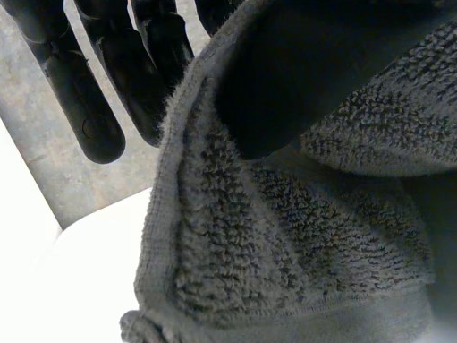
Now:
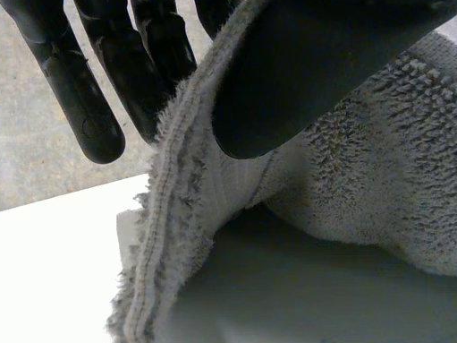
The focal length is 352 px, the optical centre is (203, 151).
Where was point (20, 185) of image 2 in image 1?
[127, 177]
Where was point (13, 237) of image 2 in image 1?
[140, 224]
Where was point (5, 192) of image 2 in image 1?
[115, 185]
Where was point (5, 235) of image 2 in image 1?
[131, 222]
